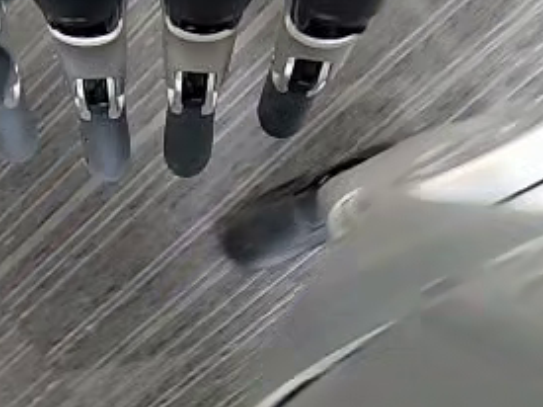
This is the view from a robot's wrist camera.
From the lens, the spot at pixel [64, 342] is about 24.7 inches away.
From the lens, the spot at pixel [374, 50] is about 23.5 inches away.
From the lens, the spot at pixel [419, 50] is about 23.5 inches away.
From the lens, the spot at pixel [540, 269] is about 7.8 inches away.
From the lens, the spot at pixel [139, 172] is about 24.1 inches away.
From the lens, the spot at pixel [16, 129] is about 9.1 inches away.
